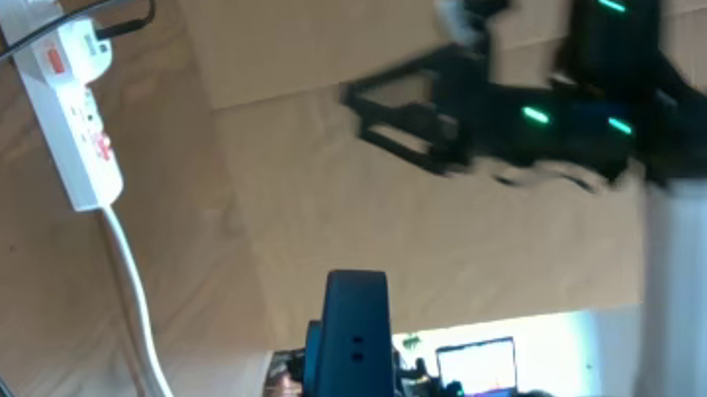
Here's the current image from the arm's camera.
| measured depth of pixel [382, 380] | 0.09 meters. |
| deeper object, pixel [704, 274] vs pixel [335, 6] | Pixel [335, 6]. |
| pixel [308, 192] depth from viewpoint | 0.95 meters. |
